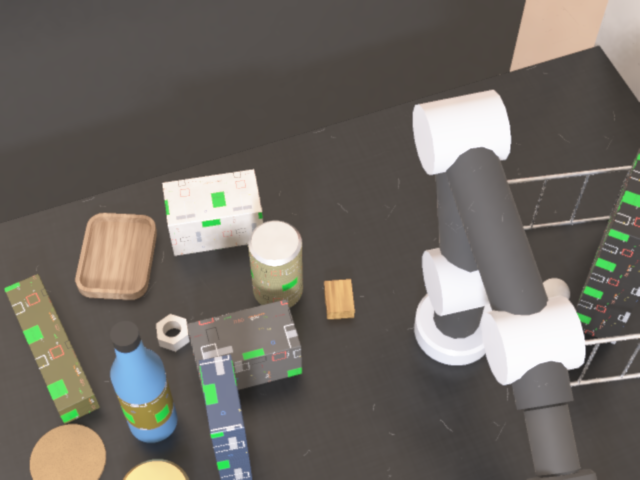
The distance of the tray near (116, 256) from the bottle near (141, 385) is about 0.31 m.
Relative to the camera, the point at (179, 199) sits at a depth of 1.39 m.
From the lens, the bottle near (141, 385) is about 1.16 m away.
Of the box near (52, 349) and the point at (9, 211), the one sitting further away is the point at (9, 211).
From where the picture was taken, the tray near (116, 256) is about 1.43 m away.
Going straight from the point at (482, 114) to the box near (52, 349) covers 0.61 m.
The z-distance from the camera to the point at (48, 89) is 1.63 m.
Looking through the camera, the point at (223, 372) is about 1.13 m away.
